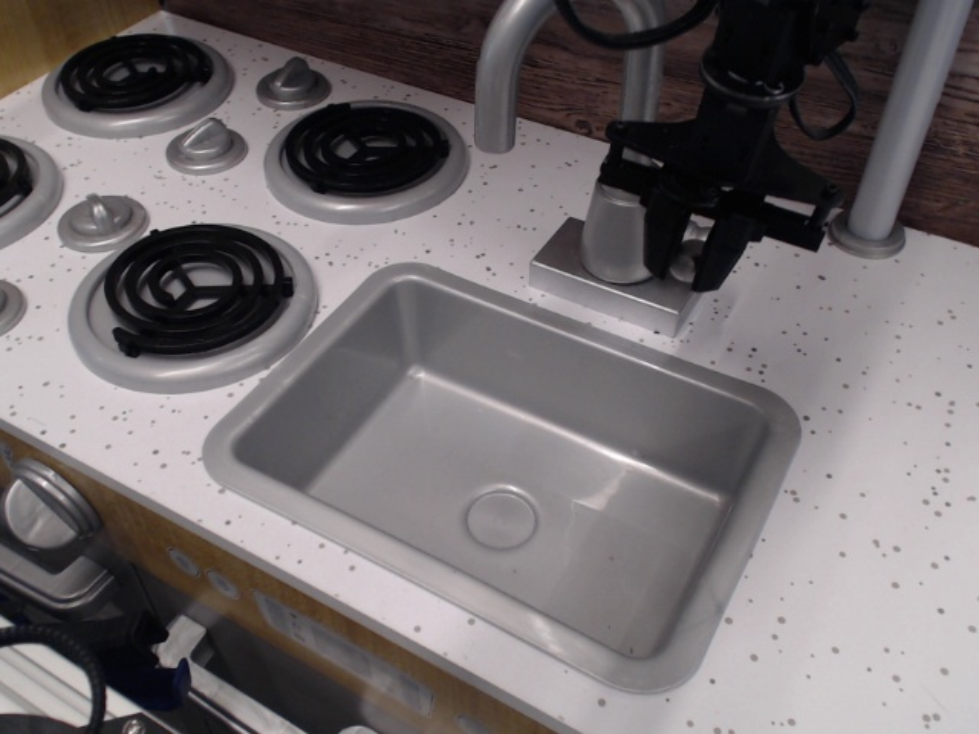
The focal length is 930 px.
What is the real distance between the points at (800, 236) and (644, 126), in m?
0.082
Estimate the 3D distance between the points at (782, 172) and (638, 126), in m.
0.064
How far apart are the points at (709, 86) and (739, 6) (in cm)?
3.0
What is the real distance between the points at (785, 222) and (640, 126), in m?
0.075
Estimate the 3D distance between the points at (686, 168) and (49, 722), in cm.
30.3
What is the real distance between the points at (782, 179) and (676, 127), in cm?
5.2
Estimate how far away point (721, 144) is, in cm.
37.5
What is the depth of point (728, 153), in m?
0.376
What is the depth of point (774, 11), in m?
0.328
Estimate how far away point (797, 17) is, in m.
0.329
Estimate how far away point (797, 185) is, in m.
0.383
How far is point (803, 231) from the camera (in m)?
0.394
